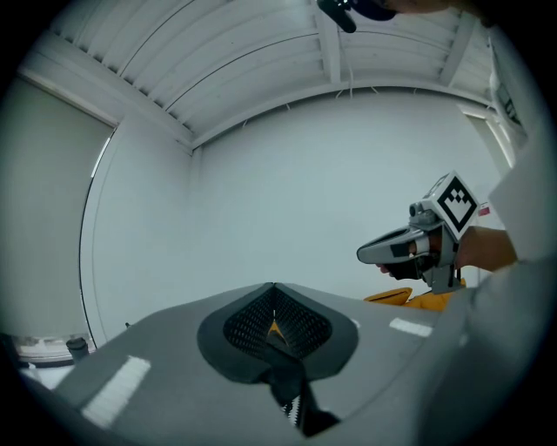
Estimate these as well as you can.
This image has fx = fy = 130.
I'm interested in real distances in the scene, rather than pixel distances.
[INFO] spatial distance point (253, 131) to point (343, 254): 170 cm
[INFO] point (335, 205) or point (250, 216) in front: Point (335, 205)
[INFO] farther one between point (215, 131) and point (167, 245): Point (215, 131)
